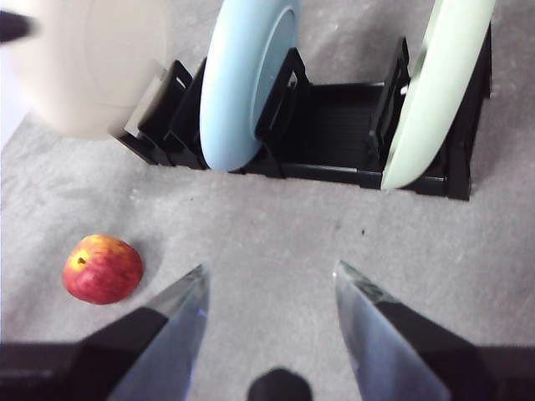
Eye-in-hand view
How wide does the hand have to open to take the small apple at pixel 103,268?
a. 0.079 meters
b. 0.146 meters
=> a.
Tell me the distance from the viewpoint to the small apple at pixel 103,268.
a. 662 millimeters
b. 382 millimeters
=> b.
